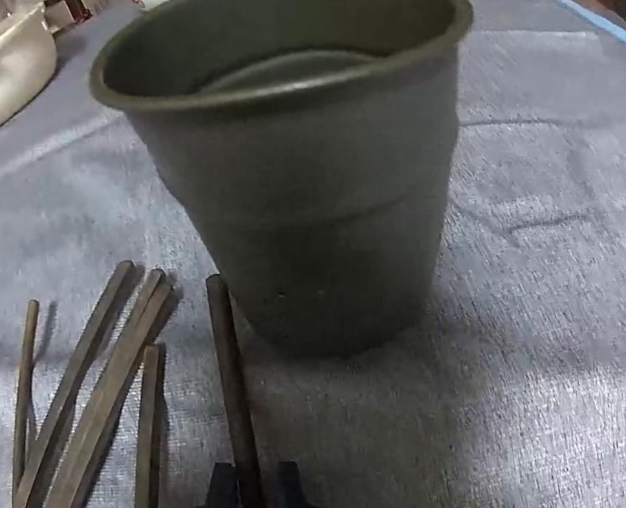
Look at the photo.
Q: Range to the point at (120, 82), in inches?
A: 3.2 inches
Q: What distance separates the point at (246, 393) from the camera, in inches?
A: 5.2 inches
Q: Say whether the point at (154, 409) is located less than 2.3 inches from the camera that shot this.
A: No
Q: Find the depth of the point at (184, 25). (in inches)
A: 3.9 inches
